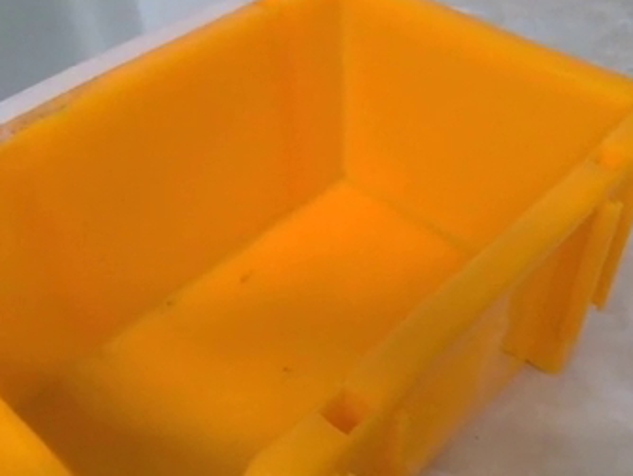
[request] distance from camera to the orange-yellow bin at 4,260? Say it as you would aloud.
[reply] seven inches
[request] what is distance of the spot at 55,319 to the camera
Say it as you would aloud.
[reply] eight inches
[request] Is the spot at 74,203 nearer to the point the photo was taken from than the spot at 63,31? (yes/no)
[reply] yes
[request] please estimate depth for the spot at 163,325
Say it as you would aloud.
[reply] nine inches
